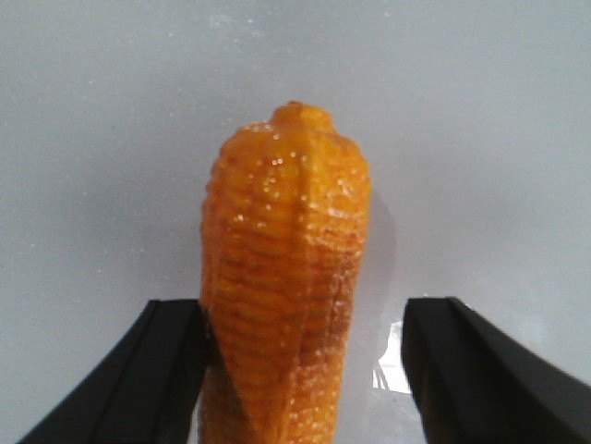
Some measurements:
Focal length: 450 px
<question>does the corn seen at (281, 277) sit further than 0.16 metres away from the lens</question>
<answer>No</answer>
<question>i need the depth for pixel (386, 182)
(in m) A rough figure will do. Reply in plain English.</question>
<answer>Measured from the camera, pixel (386, 182) is 0.15 metres away.</answer>
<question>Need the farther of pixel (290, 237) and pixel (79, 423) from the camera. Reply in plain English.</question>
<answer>Of the pair pixel (290, 237) and pixel (79, 423), the one farther out is pixel (290, 237).</answer>
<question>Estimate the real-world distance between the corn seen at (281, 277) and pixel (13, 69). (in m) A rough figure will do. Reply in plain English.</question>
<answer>distance from the corn seen at (281, 277) to pixel (13, 69) is roughly 0.13 metres</answer>
